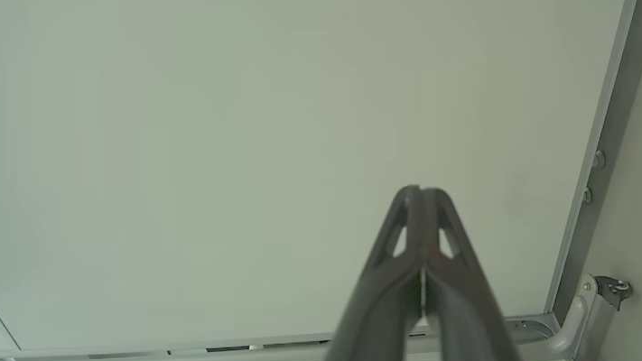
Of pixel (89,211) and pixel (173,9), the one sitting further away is pixel (89,211).
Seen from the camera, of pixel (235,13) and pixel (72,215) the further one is pixel (72,215).
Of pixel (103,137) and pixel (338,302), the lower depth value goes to pixel (103,137).
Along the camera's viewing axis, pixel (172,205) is 33 inches out.
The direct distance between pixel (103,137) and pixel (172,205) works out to 6 inches.
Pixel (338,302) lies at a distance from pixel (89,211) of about 20 inches.
